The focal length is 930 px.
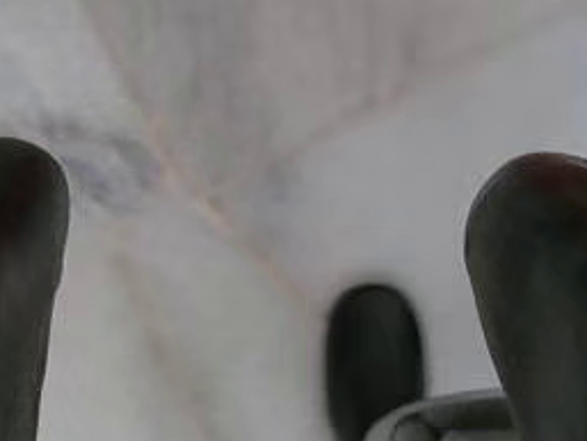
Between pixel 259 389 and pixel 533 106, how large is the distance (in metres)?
0.282

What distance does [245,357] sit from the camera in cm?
66.2

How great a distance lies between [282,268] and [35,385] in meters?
0.571

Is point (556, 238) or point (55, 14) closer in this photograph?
point (556, 238)

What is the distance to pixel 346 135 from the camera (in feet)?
2.195

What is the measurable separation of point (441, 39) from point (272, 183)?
0.526 feet

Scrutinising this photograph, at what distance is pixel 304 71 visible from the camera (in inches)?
26.24

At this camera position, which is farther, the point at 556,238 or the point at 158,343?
the point at 158,343

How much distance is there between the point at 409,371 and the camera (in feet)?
2.167

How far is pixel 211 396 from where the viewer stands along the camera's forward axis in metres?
0.660

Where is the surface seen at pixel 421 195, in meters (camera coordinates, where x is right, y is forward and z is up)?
(0.089, 0.674, 0.019)

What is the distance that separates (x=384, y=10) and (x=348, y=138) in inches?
3.80

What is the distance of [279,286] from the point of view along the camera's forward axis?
2.182 feet

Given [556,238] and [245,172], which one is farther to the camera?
[245,172]

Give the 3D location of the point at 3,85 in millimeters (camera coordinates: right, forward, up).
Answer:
(-209, 648, 97)

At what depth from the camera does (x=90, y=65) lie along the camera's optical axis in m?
0.653

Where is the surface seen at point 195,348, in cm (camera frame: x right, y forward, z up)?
(-7.1, 65.9, -9.0)

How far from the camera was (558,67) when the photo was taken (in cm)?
68.5

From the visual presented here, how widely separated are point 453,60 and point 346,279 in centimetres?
17.5

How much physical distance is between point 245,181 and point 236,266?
6.0cm

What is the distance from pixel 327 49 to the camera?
66.8cm
